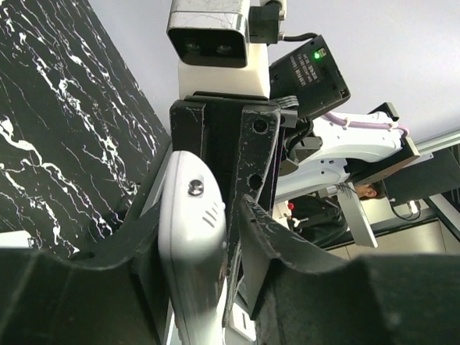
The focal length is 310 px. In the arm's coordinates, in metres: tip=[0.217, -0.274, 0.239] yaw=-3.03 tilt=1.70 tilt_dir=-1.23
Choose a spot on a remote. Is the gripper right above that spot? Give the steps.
Remote: at (193, 240)
Where the gripper would land: left of the picture
Offset right in the picture ≈ -0.030 m, ignoring height (the point only appears right of the landing spot because of the viewpoint)
Offset up in the picture ≈ -0.053 m
Picture right, in the arm's axes = (cos(yaw), sin(yaw)) = (cos(-3.03), sin(-3.03)) = (-0.994, -0.111)
Picture up, in the arm's axes = (-sin(yaw), cos(yaw)) = (0.111, -0.994)
Move = offset right × picture right + offset up × picture up = -0.030 × (-0.994, -0.111) + (-0.053) × (0.111, -0.994) = (0.024, 0.056) m
Goal = tip + move = (0.217, -0.274) + (0.024, 0.056) = (0.241, -0.218) m
Length of the move = √(0.024² + 0.056²) = 0.061 m
Lined up (within 0.02 m)? 0.061 ≥ 0.02, so no
